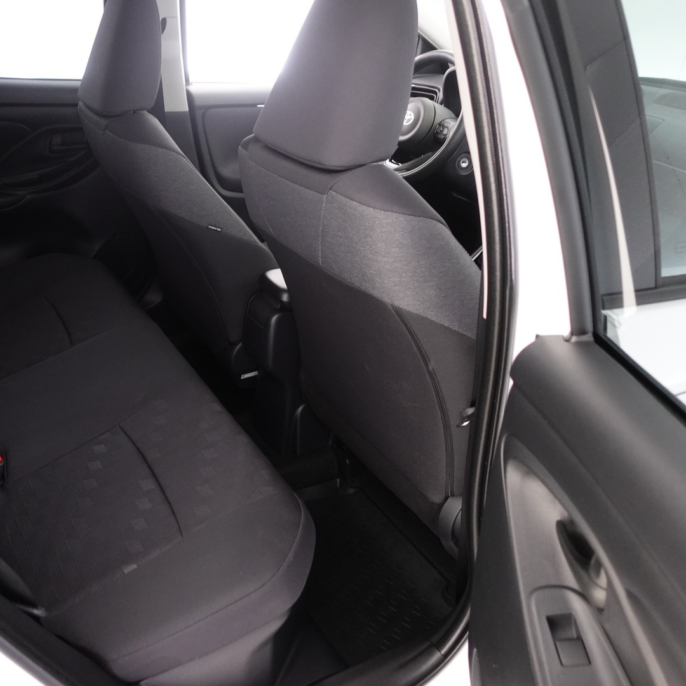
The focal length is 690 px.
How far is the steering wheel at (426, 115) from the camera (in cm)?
191.4
